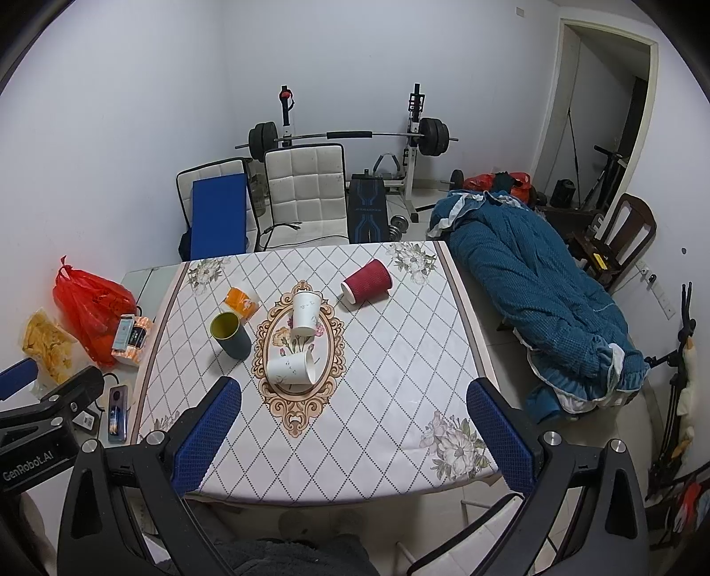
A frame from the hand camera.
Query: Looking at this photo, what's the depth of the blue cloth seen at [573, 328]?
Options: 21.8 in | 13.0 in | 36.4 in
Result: 36.4 in
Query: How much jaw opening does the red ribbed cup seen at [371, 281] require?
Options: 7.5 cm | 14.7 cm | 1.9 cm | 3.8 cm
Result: 7.5 cm
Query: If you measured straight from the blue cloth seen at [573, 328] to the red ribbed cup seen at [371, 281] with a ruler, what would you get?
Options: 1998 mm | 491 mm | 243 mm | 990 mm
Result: 990 mm
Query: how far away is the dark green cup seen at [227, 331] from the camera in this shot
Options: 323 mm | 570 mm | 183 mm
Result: 570 mm
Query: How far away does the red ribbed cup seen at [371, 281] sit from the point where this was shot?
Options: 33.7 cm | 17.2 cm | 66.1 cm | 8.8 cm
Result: 66.1 cm
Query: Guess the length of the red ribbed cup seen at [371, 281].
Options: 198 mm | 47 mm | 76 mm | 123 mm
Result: 123 mm
